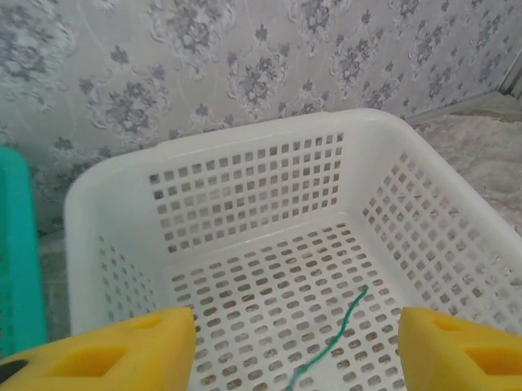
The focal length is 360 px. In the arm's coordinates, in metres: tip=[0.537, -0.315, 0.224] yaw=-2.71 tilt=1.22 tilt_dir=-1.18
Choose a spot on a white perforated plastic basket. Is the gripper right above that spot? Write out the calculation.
White perforated plastic basket: pixel (251, 188)
Going straight down, the gripper lands: below the image
Gap right in the image ≈ -0.023 m
Gap up in the image ≈ 0.172 m
Image right, in the arm's axes = (cos(yaw), sin(yaw)) = (cos(-2.71), sin(-2.71)) = (-0.908, -0.418)
Image up, in the arm's axes = (-sin(yaw), cos(yaw)) = (0.418, -0.908)
Move = gap right × image right + gap up × image up = -0.023 × (-0.908, -0.418) + 0.172 × (0.418, -0.908) = (0.093, -0.147) m
Goal = tip + move = (0.537, -0.315) + (0.093, -0.147) = (0.630, -0.462) m
Length of the move = √(0.093² + (-0.147)²) = 0.174 m
Lined up (within 0.02 m)? 0.174 ≥ 0.02, so no
